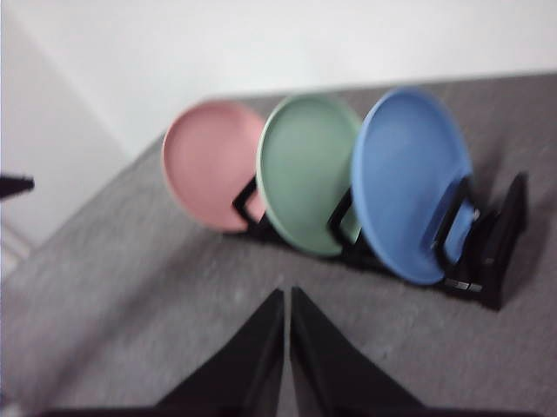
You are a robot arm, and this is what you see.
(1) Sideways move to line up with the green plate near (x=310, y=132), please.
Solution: It comes to 3.0 cm right.
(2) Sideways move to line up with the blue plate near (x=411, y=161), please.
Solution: It comes to 13.4 cm right.
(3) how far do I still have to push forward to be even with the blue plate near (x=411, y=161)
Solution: Approximately 30.4 cm.
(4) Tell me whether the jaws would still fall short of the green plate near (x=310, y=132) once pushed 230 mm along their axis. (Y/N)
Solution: Y
